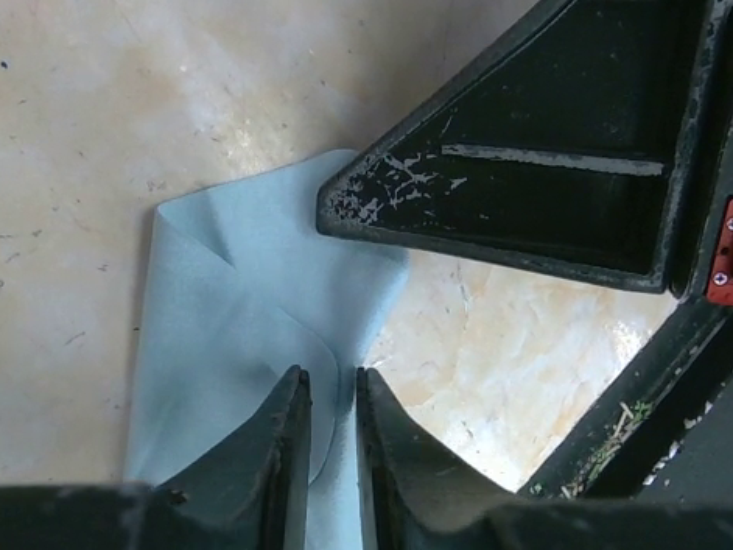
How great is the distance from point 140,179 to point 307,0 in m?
0.064

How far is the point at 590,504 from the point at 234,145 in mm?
135

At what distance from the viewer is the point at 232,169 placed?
0.501 feet

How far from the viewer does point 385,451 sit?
9.2 centimetres

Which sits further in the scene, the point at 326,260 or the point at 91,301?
the point at 326,260

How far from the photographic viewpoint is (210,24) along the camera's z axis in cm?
14.9

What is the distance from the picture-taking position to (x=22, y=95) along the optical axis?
0.130 meters

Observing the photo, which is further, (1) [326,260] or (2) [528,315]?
(2) [528,315]

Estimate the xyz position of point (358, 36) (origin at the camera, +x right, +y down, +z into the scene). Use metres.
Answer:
(-0.002, -0.064, 0.167)

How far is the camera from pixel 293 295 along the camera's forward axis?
160 mm

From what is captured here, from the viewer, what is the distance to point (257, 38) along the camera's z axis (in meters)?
0.154

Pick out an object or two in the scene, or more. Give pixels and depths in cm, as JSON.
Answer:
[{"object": "light-blue cloth", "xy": [231, 323], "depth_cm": 15.3}]

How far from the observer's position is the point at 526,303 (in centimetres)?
20.0

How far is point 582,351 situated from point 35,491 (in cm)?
20.3

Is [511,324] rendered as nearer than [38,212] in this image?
No

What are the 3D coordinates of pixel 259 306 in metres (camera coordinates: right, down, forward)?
(-0.028, 0.008, 0.156)

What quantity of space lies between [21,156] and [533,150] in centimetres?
11.2

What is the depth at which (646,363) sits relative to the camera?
9.90 inches
